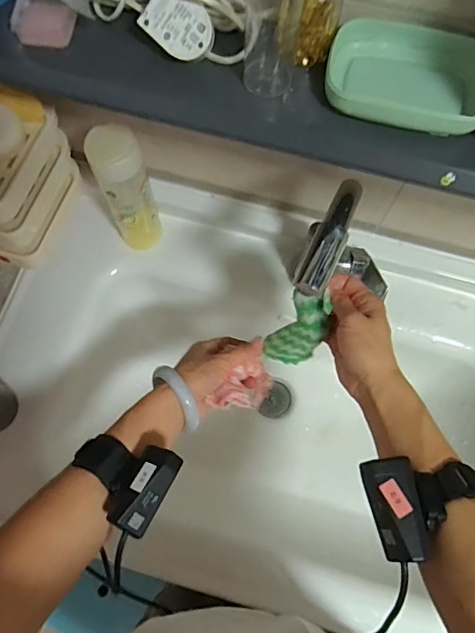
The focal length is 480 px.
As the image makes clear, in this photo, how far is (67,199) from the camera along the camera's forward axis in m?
0.603

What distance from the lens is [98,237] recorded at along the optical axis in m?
0.690

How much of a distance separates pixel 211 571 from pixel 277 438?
228 millimetres

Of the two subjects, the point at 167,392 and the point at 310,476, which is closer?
the point at 167,392

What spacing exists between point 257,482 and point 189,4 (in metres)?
0.658

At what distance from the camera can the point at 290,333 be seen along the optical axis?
503 mm

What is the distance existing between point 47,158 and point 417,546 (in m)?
0.512

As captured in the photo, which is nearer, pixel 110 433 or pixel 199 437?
pixel 110 433

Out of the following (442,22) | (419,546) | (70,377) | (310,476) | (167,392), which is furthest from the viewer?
(310,476)

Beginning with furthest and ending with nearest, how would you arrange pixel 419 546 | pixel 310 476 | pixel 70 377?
pixel 310 476, pixel 70 377, pixel 419 546

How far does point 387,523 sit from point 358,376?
129 mm

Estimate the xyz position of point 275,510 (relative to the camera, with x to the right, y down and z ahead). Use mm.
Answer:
(60, 312, 774)

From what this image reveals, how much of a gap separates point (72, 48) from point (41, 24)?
0.028 m

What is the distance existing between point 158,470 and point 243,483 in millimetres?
418

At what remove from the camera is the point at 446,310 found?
695 millimetres

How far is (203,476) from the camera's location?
0.776 meters

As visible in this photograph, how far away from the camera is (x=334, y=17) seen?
1.220 feet

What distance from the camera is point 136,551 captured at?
0.729 m

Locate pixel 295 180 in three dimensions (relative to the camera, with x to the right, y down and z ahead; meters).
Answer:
(0.075, -0.176, 0.625)

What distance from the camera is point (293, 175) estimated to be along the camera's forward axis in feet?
2.030

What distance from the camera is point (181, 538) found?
75.4 centimetres

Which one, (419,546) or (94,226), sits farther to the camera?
(94,226)

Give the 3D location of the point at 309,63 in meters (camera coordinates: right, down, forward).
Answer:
(0.058, -0.207, 0.397)
